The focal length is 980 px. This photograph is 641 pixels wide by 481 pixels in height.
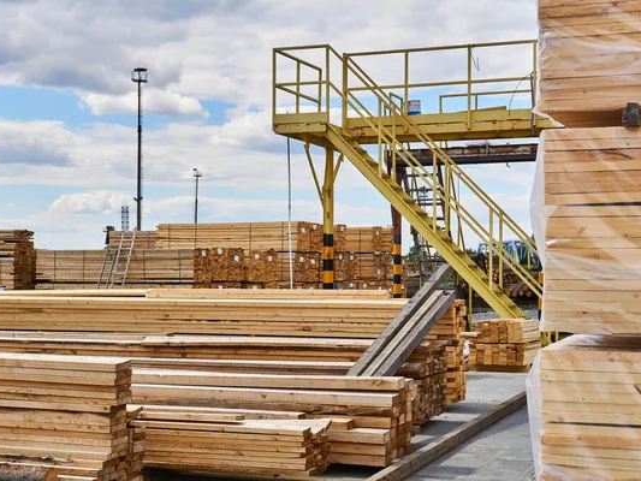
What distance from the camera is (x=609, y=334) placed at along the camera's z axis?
23.6 feet

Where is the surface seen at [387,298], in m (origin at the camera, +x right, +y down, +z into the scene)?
(0.94, 0.81, 13.64)

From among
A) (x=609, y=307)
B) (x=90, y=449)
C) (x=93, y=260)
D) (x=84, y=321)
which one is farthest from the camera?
(x=93, y=260)

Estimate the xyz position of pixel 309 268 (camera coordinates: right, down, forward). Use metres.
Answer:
(-0.27, 0.71, 24.80)

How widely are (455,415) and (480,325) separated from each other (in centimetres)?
541

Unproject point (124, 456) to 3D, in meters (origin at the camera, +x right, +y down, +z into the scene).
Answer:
(-1.75, 1.93, 8.79)

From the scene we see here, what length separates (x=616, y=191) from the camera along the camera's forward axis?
21.7 ft

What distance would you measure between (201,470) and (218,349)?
2.72 m

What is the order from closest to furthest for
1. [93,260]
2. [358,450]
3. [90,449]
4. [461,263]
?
1. [90,449]
2. [358,450]
3. [461,263]
4. [93,260]

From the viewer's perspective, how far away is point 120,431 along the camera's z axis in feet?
28.4

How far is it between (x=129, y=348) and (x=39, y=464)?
450 cm

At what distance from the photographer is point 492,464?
10.9 meters

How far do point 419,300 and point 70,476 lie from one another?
18.6ft

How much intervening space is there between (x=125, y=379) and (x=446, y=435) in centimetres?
473

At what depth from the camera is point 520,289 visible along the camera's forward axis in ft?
154

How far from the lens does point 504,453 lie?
11.6m

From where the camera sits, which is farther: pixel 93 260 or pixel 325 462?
pixel 93 260

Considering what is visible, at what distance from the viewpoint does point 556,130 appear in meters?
6.75

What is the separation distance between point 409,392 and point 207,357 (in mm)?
3029

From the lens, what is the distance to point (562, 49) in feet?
22.7

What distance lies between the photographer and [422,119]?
20.0 meters

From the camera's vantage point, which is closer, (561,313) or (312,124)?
(561,313)

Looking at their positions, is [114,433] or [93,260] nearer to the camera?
[114,433]
